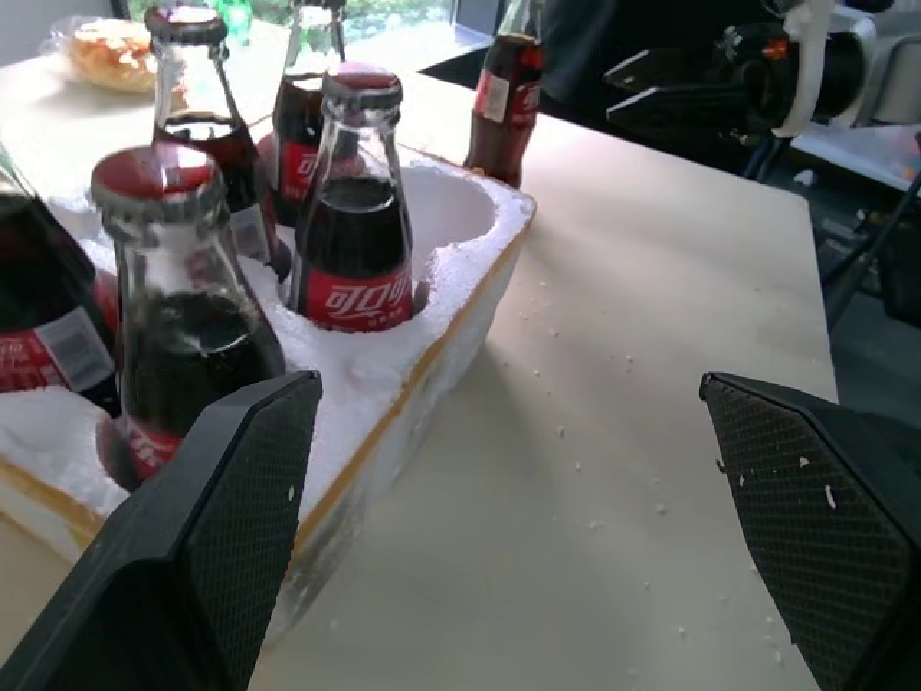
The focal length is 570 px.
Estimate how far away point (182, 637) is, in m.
0.059
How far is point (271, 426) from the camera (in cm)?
7.9
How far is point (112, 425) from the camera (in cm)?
18.5
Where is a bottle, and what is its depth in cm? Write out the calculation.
Location: (507, 104)
Edge pixels: (477, 84), (538, 95)
Span in pixels = √((538 - 477)² + (95 - 84)²) = 62 px
Actual span ≈ 4.9 cm
Distance from the camera = focal length × actual span / span in pixels = 570 × 4.9 / 62 = 45.0 cm
